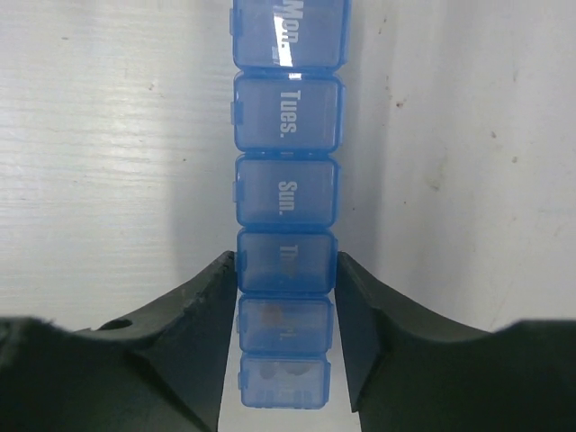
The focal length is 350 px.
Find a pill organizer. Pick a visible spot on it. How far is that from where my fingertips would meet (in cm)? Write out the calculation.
Where the fingertips would meet: at (286, 260), depth ≈ 14.9 cm
Pill organizer: at (271, 382), depth ≈ 14.4 cm
Ahead = object depth − fingertip depth = 14.4 − 14.9 = -0.5 cm
Right of the fingertips ≈ -0.6 cm
Down from the fingertips ≈ 5.0 cm
Distance = √(ahead² + right² + down²) = √((-0.5)² + (-0.6)² + 5.0²) = 5.1 cm
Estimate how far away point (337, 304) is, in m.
0.140
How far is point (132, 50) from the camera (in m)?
0.144
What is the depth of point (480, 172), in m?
0.165
